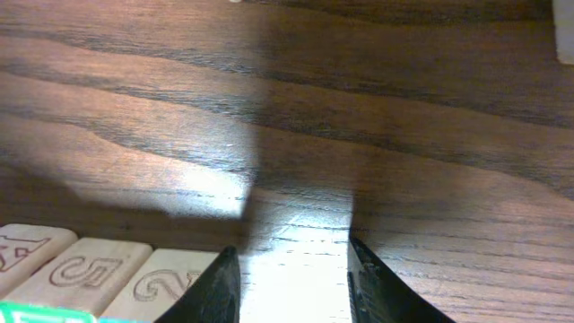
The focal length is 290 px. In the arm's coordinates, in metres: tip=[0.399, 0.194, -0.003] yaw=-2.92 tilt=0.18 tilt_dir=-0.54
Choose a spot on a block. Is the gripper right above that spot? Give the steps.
Block: pixel (32, 243)
Going straight down, the gripper lands at: (285, 257)
Offset right in the picture ≈ -0.088 m
Offset up in the picture ≈ 0.004 m
Picture right, in the arm's axes = (cos(yaw), sin(yaw)) = (cos(-2.92), sin(-2.92)) = (-0.976, -0.220)
Picture up, in the arm's axes = (-sin(yaw), cos(yaw)) = (0.220, -0.976)
Move = offset right × picture right + offset up × picture up = -0.088 × (-0.976, -0.220) + 0.004 × (0.220, -0.976) = (0.087, 0.015) m
Target = tip + move = (0.399, 0.194) + (0.087, 0.015) = (0.486, 0.209) m
Length of the move = √(0.087² + 0.015²) = 0.088 m
Lined up (within 0.02 m)? 0.088 ≥ 0.02, so no
